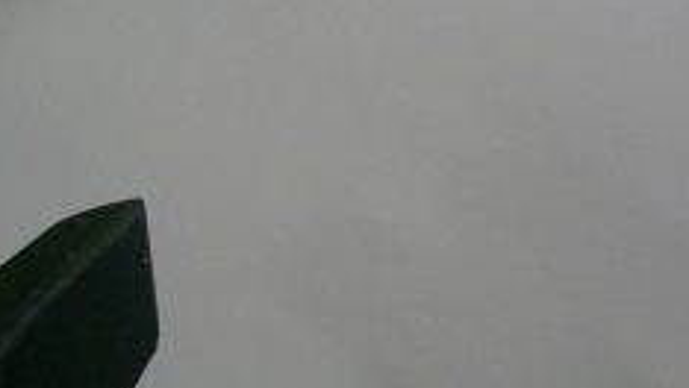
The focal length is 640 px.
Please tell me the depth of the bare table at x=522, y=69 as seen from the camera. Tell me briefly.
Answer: The bare table at x=522, y=69 sits about 25.0 centimetres away.
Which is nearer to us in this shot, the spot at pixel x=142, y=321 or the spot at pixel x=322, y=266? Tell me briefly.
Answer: The spot at pixel x=142, y=321 is in front.
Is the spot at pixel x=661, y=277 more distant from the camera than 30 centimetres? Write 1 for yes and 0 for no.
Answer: 0
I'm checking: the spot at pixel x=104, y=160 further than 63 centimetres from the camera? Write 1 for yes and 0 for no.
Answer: 0
